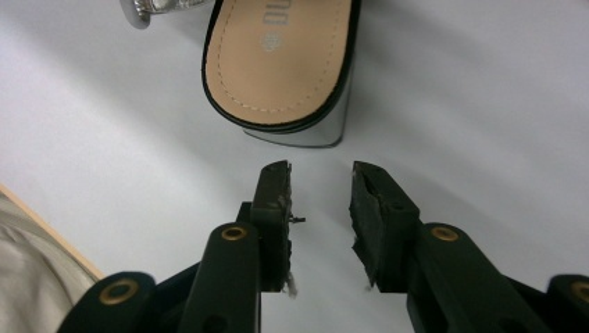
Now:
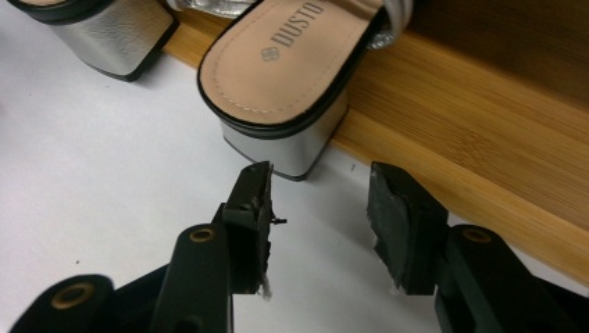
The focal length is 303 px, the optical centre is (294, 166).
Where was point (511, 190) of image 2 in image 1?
out of view
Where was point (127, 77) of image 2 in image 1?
out of view
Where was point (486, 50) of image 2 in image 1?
out of view
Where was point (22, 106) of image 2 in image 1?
out of view
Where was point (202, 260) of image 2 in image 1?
on the gripper
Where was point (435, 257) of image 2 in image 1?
on the gripper
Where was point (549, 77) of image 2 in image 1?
out of view
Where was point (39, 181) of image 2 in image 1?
out of view
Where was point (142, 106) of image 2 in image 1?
out of view
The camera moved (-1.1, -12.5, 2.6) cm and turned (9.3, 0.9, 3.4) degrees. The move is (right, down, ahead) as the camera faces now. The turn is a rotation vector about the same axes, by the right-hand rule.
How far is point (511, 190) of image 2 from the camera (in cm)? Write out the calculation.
Same point in image 1: out of view, so can't triangulate
Depth ~ 14.3 cm
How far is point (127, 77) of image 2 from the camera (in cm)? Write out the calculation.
Same point in image 1: out of view, so can't triangulate
Depth ~ 17.0 cm
